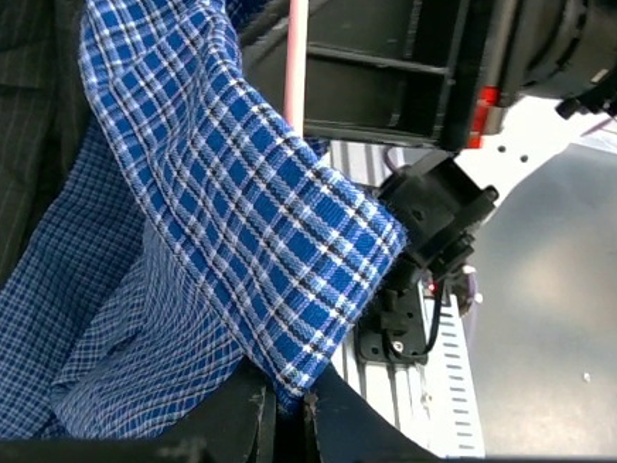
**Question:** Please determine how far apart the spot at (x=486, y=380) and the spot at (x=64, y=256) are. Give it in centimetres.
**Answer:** I'd say 39.1 cm.

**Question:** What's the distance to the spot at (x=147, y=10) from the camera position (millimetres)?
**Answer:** 142 mm or so.

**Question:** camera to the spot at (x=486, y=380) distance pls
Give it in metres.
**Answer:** Close to 0.525 m.

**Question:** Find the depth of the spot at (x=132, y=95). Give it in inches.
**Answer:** It's roughly 5.3 in from the lens.

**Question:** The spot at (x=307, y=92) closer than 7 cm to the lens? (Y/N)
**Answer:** N.

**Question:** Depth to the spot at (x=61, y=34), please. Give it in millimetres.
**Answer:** About 414 mm from the camera.

